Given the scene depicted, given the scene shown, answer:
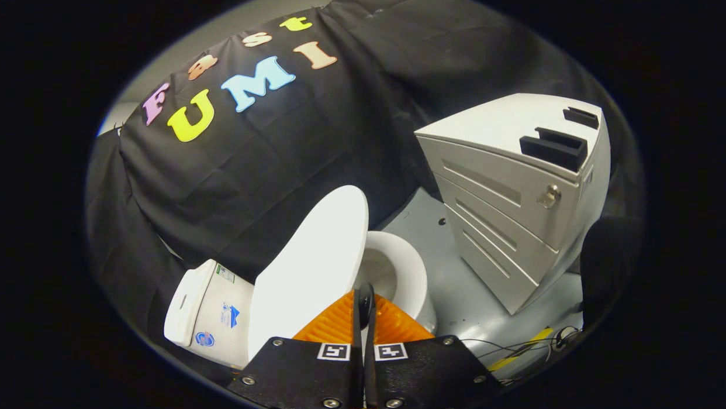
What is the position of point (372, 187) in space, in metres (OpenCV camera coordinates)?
(0.055, -0.111, 1.089)

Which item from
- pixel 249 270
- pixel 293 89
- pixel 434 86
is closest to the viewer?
pixel 434 86

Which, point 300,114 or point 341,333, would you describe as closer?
point 341,333

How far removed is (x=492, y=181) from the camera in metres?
0.24

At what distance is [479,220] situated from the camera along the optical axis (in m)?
0.35

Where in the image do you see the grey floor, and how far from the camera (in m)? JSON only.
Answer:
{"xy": [461, 299], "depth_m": 0.479}

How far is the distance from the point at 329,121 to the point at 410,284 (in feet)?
3.02

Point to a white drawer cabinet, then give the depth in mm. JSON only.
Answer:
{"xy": [514, 199], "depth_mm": 205}

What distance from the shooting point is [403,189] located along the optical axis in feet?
3.89

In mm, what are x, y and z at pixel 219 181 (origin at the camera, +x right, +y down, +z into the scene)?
(-740, -145, 782)

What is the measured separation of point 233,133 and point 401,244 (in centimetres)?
97.3

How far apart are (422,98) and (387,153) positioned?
0.42m

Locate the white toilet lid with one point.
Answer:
[308, 270]

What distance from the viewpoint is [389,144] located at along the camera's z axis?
3.481 feet

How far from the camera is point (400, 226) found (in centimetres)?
94.1

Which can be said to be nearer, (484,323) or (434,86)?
(484,323)

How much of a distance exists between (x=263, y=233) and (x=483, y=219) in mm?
997

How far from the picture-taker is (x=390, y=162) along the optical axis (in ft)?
3.59

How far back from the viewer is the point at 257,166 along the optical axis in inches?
32.76

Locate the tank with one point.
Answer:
(206, 311)

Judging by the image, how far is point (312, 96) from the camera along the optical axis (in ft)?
2.69
